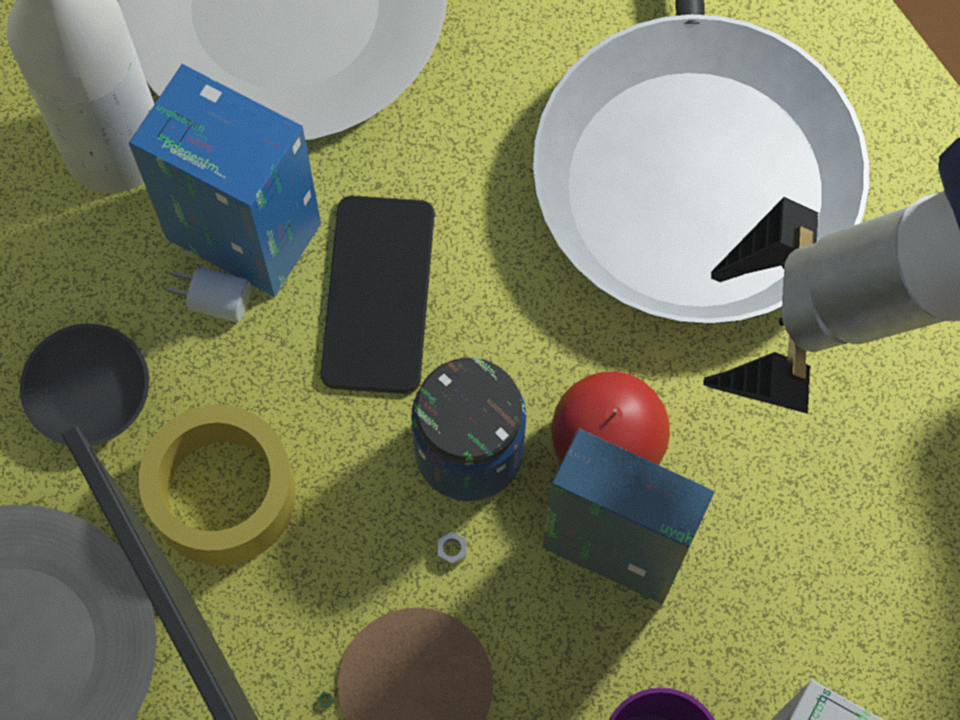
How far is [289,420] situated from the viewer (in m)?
1.395

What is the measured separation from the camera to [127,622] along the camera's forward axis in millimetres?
1337

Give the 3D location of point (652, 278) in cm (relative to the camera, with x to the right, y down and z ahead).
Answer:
(12.5, -5.9, 142.5)

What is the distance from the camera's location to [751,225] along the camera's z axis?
56.63 inches

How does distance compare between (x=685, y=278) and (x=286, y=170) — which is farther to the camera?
(x=685, y=278)

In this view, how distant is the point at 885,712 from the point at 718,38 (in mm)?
501

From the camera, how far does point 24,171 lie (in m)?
1.454

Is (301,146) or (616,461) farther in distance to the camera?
(301,146)

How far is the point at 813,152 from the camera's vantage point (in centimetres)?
145.6

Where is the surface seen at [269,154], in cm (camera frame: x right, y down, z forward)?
(-13.6, -13.3, 127.5)

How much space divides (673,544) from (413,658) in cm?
23.3

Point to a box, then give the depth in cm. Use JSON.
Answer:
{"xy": [623, 515], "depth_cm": 119.5}

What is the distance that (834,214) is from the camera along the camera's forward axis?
1.424 metres

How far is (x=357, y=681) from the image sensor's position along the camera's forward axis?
52.46 inches

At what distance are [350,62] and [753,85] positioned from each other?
302mm

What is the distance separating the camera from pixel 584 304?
142.3 cm

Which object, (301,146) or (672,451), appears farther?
(672,451)

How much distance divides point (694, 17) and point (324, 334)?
0.358m
